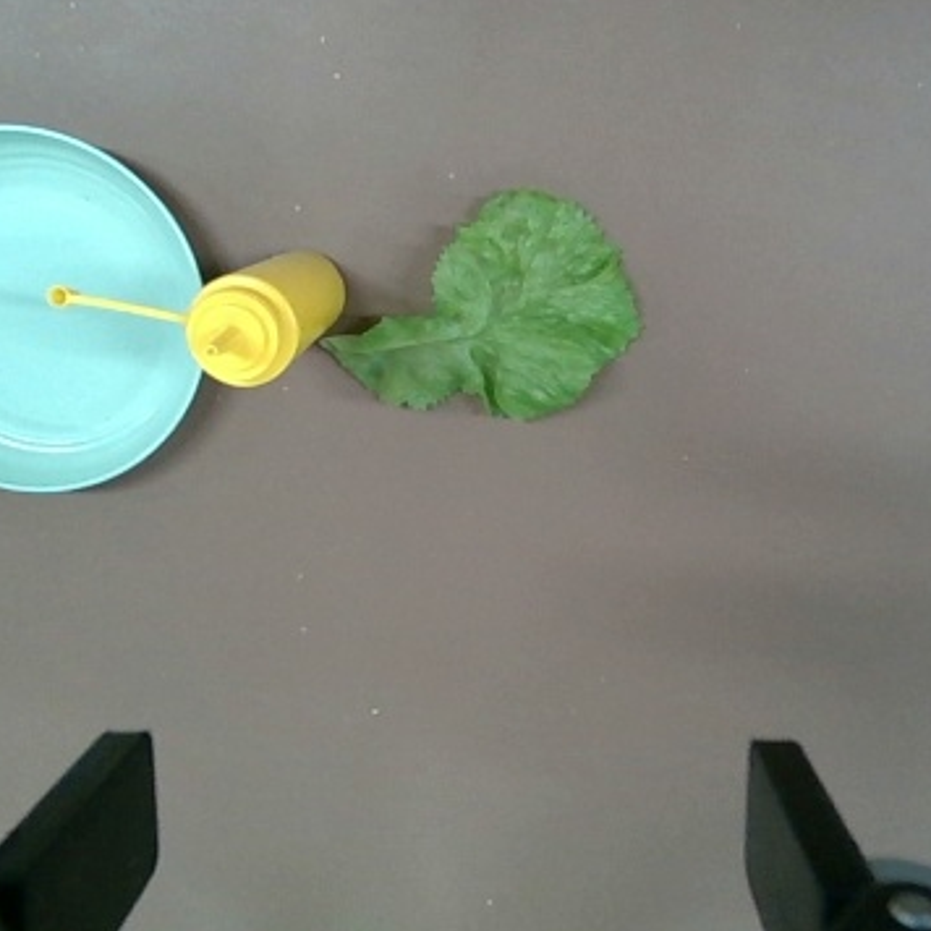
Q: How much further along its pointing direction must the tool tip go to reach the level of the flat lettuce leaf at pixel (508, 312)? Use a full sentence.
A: Projected onto the approach axis, the distance from the fingertips to the flat lettuce leaf at pixel (508, 312) comes to 39.5 cm.
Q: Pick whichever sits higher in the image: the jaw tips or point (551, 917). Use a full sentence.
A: The jaw tips are higher in the image.
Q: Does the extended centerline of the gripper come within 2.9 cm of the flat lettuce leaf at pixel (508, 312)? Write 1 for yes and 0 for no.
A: 0
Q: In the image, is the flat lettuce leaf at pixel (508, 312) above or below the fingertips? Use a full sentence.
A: In the image, the flat lettuce leaf at pixel (508, 312) is above the fingertips.
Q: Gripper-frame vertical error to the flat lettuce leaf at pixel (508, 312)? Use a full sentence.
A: For the arm to point straight at the flat lettuce leaf at pixel (508, 312), its up/down shift in the end effector's frame is 5.9 cm up.
